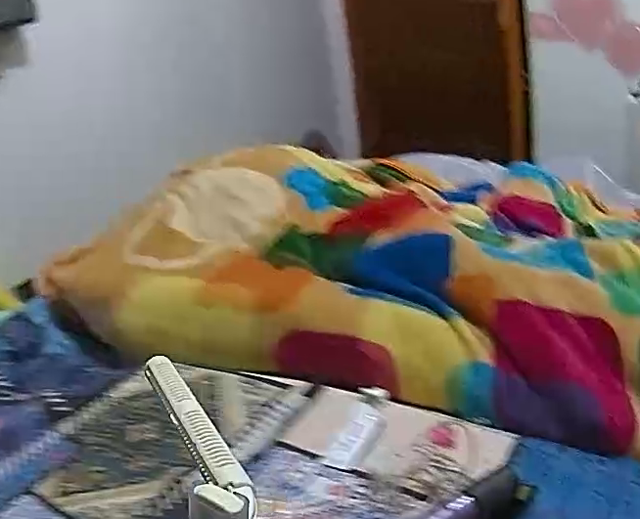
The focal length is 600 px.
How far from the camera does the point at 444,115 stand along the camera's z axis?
9.505 ft

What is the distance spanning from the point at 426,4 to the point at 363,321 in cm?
251.2

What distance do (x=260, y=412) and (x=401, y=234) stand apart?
31.5 cm

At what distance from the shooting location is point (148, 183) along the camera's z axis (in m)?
1.904

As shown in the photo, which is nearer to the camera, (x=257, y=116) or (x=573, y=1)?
(x=573, y=1)

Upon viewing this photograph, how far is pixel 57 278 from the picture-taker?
84.7 cm

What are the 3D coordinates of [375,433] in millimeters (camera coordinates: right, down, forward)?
(50, 148, 505)

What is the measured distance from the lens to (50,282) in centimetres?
85.7

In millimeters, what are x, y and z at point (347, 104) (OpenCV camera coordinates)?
(165, -818, 3102)

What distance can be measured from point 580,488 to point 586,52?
6.319ft

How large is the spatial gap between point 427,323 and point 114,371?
0.348 m

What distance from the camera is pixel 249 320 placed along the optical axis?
26.28 inches

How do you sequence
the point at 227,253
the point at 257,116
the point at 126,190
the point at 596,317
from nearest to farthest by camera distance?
the point at 596,317 < the point at 227,253 < the point at 126,190 < the point at 257,116

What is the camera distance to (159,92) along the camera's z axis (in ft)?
6.271

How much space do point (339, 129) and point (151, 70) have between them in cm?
144.2

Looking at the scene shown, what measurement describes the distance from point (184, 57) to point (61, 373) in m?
1.618

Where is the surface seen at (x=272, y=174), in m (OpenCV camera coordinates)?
(-0.072, -0.136, 0.957)

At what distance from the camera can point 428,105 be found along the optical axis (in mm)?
2913

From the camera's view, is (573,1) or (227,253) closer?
(227,253)

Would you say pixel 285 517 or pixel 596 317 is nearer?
pixel 285 517

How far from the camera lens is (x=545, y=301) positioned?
589mm

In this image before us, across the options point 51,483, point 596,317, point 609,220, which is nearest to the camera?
point 51,483

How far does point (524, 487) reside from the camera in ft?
1.369
